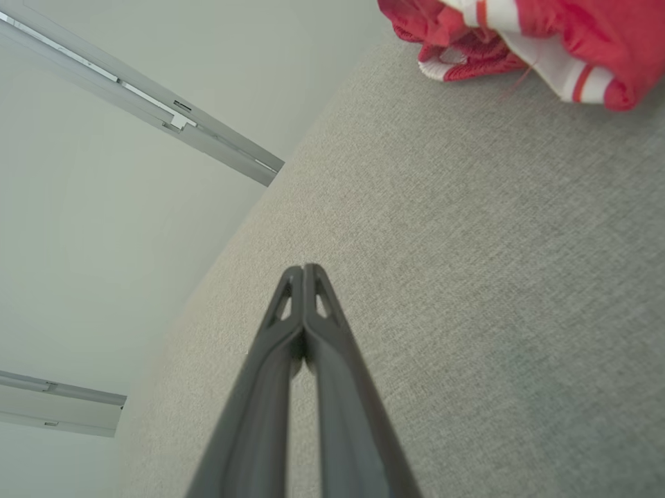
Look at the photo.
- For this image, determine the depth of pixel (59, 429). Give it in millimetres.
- about 959 mm
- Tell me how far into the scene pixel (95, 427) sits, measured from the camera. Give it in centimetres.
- about 102.9 cm
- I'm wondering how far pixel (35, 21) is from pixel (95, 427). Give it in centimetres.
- about 113.8 cm
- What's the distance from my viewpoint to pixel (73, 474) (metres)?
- about 0.909 m
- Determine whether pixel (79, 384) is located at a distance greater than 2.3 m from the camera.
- no
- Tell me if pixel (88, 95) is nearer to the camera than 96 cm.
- yes
